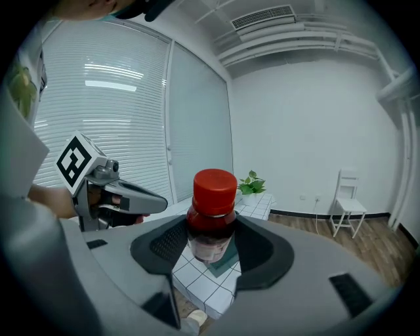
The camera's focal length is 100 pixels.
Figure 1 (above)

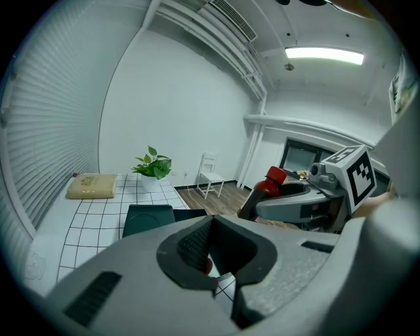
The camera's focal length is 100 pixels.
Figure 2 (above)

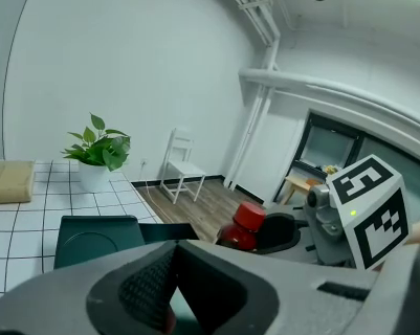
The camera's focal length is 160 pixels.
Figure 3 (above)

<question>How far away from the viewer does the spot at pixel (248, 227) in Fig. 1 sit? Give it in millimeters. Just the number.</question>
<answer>76</answer>
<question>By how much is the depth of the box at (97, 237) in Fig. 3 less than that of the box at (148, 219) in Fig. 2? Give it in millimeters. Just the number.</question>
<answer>40</answer>
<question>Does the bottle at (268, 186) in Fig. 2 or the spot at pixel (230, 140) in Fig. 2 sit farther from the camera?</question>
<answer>spot at pixel (230, 140) in Fig. 2</answer>
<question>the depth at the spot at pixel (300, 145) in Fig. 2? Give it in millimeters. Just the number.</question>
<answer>2095</answer>
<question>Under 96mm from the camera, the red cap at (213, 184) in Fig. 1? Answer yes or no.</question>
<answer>yes</answer>
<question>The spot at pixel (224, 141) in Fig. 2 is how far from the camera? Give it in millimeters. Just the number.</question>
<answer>2347</answer>
